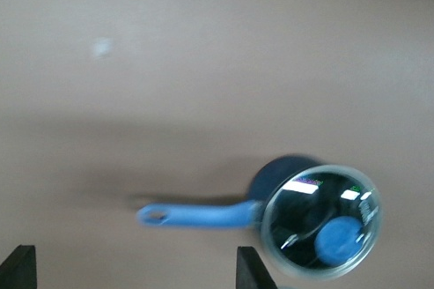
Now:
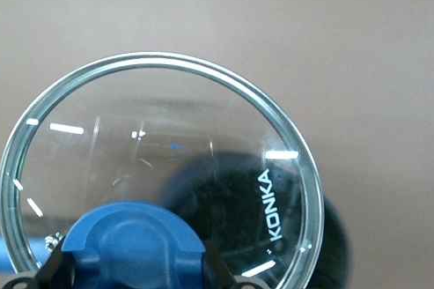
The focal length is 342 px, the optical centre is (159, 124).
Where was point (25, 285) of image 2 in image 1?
on the gripper
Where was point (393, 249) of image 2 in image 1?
[385, 215]
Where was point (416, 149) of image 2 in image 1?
[401, 154]
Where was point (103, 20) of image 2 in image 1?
[223, 71]
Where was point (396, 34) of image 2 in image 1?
[395, 86]
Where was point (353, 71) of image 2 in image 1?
[369, 108]
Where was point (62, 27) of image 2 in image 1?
[197, 75]
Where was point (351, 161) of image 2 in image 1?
[364, 162]
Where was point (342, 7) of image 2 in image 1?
[365, 69]
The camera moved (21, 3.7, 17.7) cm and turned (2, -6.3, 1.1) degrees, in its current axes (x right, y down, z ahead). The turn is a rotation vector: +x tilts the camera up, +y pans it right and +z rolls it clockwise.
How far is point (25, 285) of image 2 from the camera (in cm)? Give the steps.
Same point in image 1: it moves with the camera, so can't triangulate
Depth by eye: about 11.3 cm
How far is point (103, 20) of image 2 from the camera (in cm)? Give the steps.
Same point in image 1: (223, 71)
Lens distortion: small
With the camera's turn undone = (223, 71) rotated by (-2, 6.3, -1.1) degrees = (262, 80)
Parallax in x = 262 - 103 = 159 px
Pixels from centre = 262 - 159 = 103 px
Depth = (focal length * move right - pixels from centre * move ahead) / parallax = (342 * 21 - 103 * 17.7) / 159 = (7182 - 1823.1) / 159 = 5358.9 / 159 = 33.7 cm
